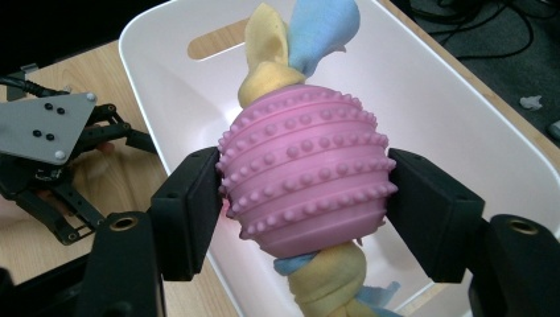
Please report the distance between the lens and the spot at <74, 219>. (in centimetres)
approx. 26.2 centimetres
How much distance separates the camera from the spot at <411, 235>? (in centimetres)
approx. 7.9 centimetres
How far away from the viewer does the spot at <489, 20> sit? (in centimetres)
approx. 139.2 centimetres
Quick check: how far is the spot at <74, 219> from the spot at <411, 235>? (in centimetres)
approx. 29.2 centimetres
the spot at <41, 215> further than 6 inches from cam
yes
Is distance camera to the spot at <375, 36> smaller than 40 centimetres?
yes
